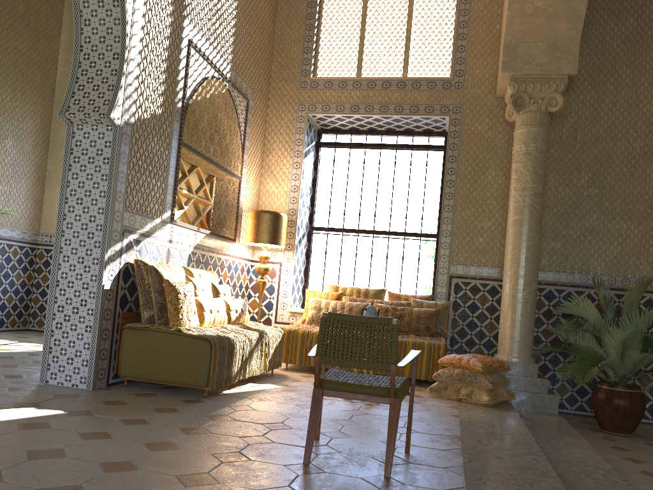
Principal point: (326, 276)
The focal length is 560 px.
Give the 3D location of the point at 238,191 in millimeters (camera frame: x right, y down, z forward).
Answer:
(-1630, -1577, 10420)

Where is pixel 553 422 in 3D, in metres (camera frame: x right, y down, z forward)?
(3.29, 2.11, 8.20)

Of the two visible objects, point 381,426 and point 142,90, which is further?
point 142,90

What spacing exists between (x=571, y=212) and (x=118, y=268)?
778cm

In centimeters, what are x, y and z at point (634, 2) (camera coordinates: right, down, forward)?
(555, -494, 1019)

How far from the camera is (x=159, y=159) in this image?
7611 millimetres

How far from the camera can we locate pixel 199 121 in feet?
28.4

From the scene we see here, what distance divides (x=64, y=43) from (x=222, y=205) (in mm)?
6213

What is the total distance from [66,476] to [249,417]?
7.81 ft

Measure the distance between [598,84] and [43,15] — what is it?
11.4 meters

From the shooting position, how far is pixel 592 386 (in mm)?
9980

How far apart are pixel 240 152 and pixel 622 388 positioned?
7.44m

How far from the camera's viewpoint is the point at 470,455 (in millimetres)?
5154

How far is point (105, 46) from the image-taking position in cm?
670

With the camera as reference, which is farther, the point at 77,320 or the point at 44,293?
the point at 44,293

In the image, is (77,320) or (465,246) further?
(465,246)

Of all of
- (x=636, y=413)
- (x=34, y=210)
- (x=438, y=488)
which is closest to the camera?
(x=438, y=488)

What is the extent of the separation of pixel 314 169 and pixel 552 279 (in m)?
5.37

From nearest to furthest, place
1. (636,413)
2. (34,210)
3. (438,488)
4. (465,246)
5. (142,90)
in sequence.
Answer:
(438,488)
(142,90)
(636,413)
(465,246)
(34,210)

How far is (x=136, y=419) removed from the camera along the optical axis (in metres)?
5.39

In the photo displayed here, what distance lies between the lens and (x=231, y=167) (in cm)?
997

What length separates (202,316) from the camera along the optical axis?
7.55 meters

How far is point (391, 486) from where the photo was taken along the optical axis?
4.09m
